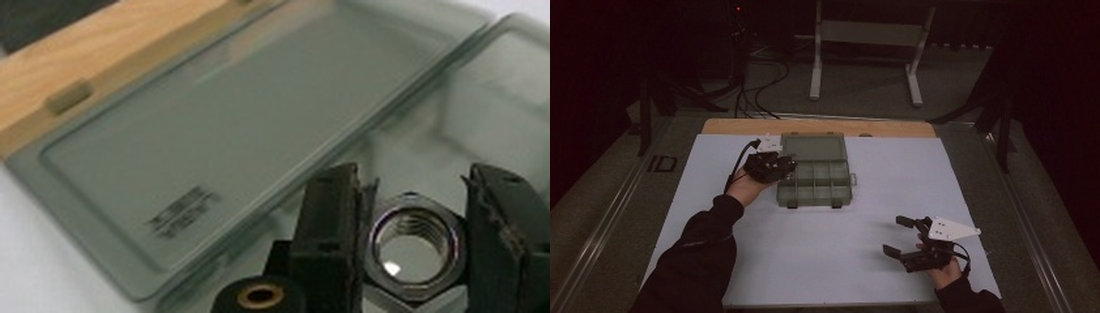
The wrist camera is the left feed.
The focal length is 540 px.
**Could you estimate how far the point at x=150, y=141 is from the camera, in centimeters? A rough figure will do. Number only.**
26

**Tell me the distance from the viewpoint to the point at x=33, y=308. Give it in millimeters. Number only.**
217

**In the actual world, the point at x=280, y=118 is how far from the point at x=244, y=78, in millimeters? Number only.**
36

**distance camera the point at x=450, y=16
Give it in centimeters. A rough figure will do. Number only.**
26

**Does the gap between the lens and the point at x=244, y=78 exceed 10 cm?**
Yes

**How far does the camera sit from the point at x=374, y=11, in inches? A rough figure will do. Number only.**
12

